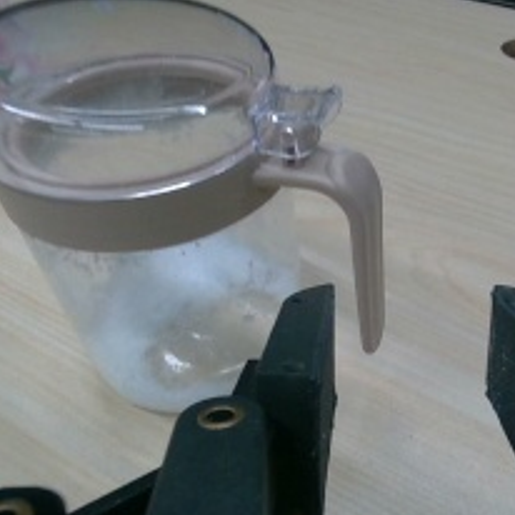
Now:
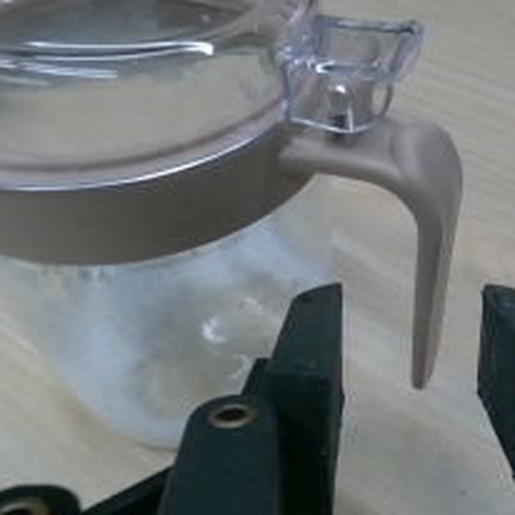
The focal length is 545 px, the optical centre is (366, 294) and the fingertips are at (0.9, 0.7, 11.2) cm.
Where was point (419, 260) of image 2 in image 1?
[352, 251]
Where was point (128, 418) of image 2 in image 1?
[145, 389]
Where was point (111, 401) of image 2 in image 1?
[132, 373]
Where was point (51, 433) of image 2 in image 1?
[83, 409]
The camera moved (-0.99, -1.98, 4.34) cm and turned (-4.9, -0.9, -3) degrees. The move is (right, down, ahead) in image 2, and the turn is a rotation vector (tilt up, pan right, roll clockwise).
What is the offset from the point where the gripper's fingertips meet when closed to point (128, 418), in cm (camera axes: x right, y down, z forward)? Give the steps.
In image 1: (145, 389)
Lens distortion: small
Corrected for the turn = (145, 389) rotated by (4.9, 0.9, 3) degrees = (154, 330)
Shift in y = 330 - 418 = -88 px
Pixels from centre = 330 - 294 = 36 px
Depth = (focal length * move down - pixels from centre * move ahead) / shift = (545 * (-1.98) - 36 * 4.34) / (-88) = (-1079.1 - 156.24) / (-88) = -1235.34 / (-88) = 14.0 cm
Right of the camera = (x - centre x) * depth / focal length = (128 - 366) * 14.0 / 545 = -6.1 cm
Down from the camera = (y - centre y) * depth / focal length = (418 - 294) * 14.0 / 545 = 3.2 cm
From the fingertips = (right, down, depth) - fingertips = (-6.1, 3.2, 14.0) - (0.9, 0.7, 11.2) = (-7.0, 2.5, 2.8) cm
Would the fingertips close on that exact spot? no
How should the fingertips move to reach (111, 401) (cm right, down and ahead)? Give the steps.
In image 1: (132, 373)
Lens distortion: small
Corrected for the turn = (132, 373) rotated by (4.9, 0.9, 3) degrees = (141, 314)
Shift in y = 314 - 401 = -87 px
Pixels from centre = 314 - 294 = 20 px
Depth = (focal length * move down - pixels from centre * move ahead) / shift = (545 * (-1.98) - 20 * 4.34) / (-87) = (-1079.1 - 86.8) / (-87) = -1165.9 / (-87) = 13.4 cm
Right of the camera = (x - centre x) * depth / focal length = (111 - 366) * 13.4 / 545 = -6.3 cm
Down from the camera = (y - centre y) * depth / focal length = (401 - 294) * 13.4 / 545 = 2.6 cm
From the fingertips = (right, down, depth) - fingertips = (-6.3, 2.6, 13.4) - (0.9, 0.7, 11.2) = (-7.2, 1.9, 2.2) cm
Would the fingertips close on that exact spot? no
